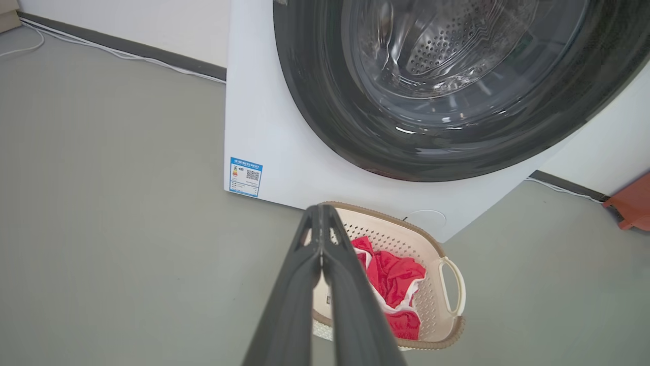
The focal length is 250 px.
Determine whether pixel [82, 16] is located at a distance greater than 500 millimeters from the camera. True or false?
True.
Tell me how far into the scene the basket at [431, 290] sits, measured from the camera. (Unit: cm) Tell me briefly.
The basket at [431, 290] lies at roughly 51.0 centimeters from the camera.
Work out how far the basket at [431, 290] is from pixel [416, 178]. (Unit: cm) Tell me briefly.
As the crow flies, the basket at [431, 290] to pixel [416, 178] is 23.2 centimeters.
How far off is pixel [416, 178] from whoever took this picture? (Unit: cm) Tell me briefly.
The range from the camera to pixel [416, 178] is 49.3 centimeters.
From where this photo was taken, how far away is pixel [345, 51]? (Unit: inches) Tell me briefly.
Pixel [345, 51] appears at a camera distance of 14.6 inches.
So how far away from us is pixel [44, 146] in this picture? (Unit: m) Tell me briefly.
In camera coordinates, pixel [44, 146] has a depth of 0.559 meters.
